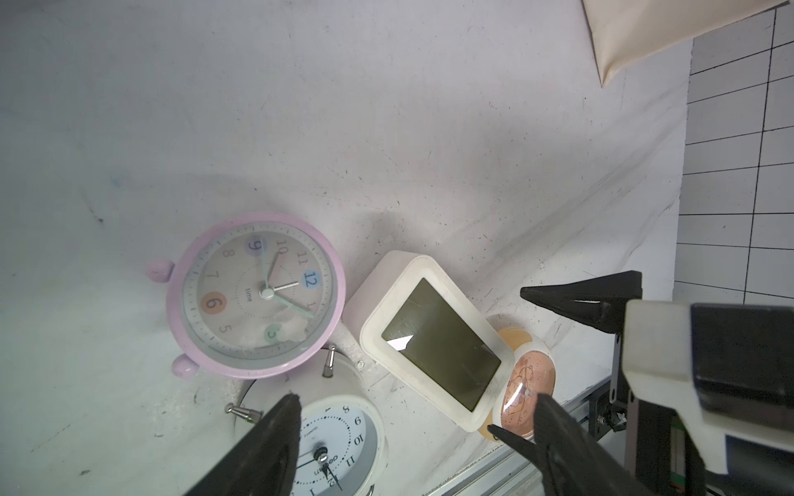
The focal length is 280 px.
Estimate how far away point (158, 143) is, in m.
0.144
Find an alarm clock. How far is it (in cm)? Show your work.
Pixel: (254, 298)
Opposite edges: (231, 218), (271, 375)
Size in the image = sqrt((271 - 231)^2 + (375 - 218)^2) = 162 px
Actual size ≈ 8.3 cm
Depth = focal length * actual size / size in the image = 280 * 8.3 / 162 = 14.3 cm
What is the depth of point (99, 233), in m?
0.136
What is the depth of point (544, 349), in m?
0.282
